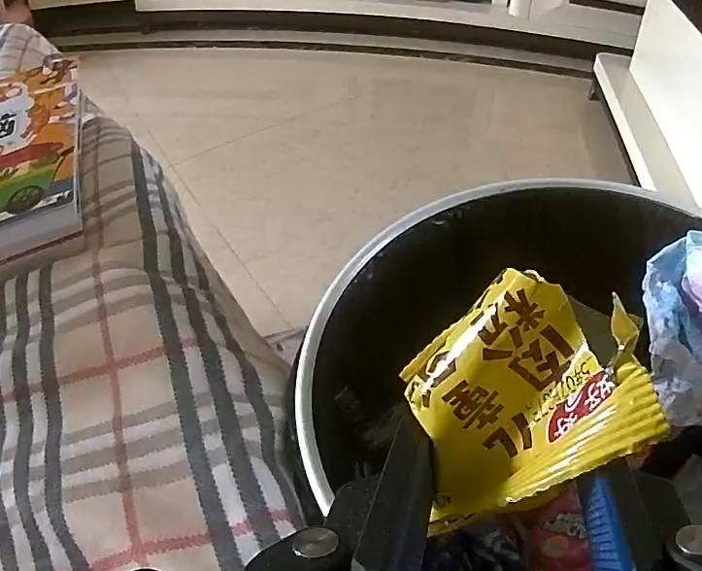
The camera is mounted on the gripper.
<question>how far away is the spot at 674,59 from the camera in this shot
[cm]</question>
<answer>93.4 cm.</answer>
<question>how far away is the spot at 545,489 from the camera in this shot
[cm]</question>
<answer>9.3 cm.</answer>
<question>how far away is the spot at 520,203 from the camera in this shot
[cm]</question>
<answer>23.8 cm.</answer>
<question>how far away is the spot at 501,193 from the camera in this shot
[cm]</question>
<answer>23.6 cm.</answer>
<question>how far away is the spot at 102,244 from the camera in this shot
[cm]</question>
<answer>25.9 cm.</answer>
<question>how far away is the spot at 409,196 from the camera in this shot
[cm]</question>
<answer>110.1 cm.</answer>
